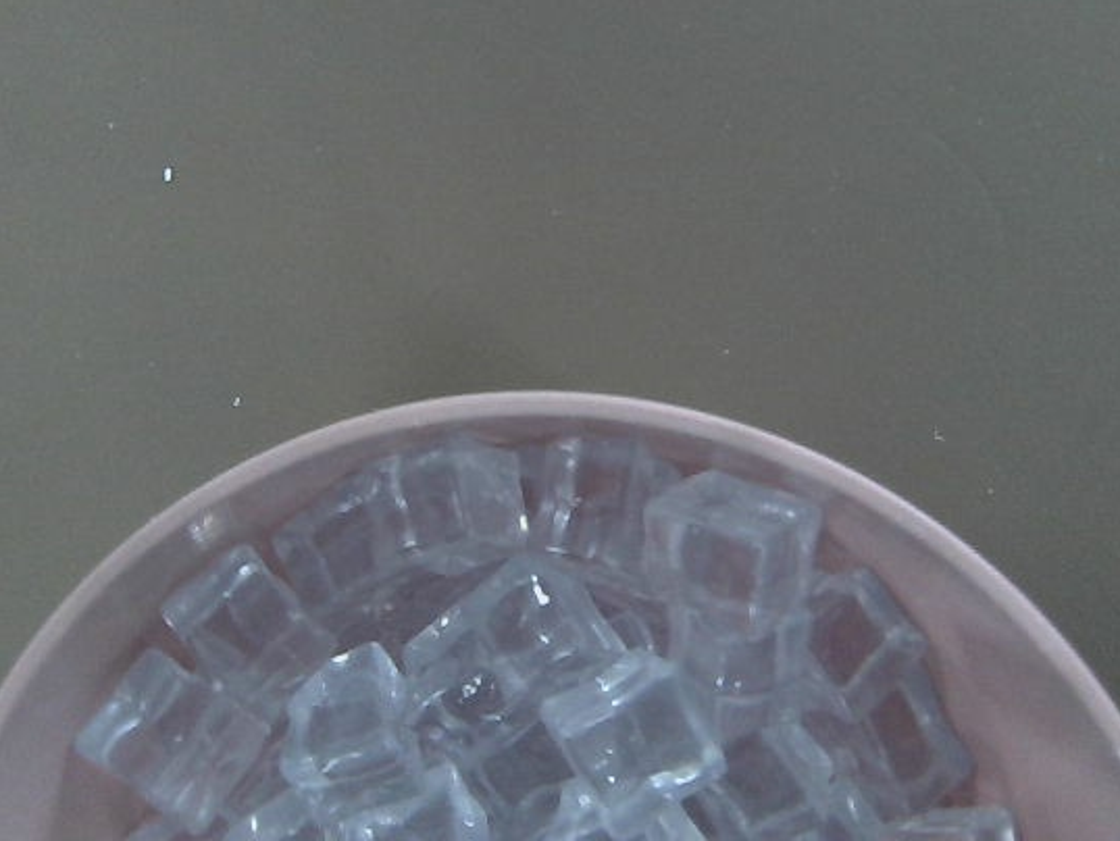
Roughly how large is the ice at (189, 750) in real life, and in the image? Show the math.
True size ~ 2.9 cm
Opposite edges: (113, 694), (234, 783)
Apparent size = sqrt((234 - 113)**2 + (783 - 694)**2) = 150 px
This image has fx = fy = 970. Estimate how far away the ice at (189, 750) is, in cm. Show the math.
Depth = focal length * true size / apparent size = 970 * 2.9 / 150 = 18.8 cm
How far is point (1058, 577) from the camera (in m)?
0.23
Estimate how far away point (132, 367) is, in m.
0.25
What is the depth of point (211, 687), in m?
0.18
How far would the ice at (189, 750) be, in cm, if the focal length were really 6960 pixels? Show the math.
Depth = focal length * true size / apparent size = 6960 * 2.9 / 150 = 134.6 cm
